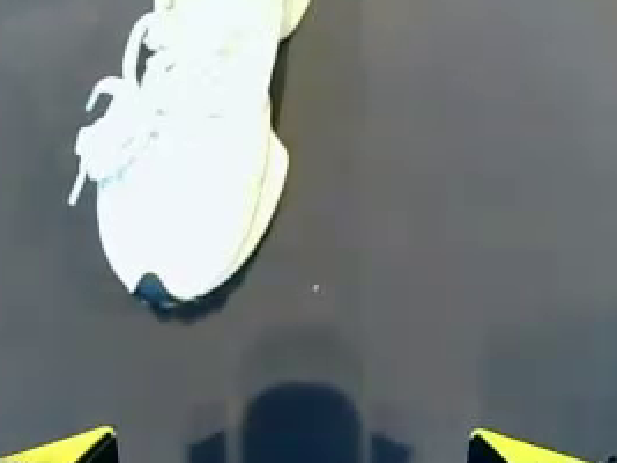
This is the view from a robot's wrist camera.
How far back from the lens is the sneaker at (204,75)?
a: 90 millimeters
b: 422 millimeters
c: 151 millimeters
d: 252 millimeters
d: 252 millimeters
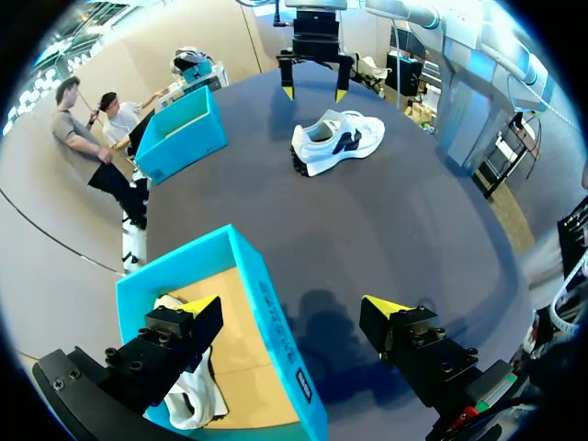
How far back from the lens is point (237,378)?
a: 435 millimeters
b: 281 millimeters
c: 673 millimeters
b: 281 millimeters
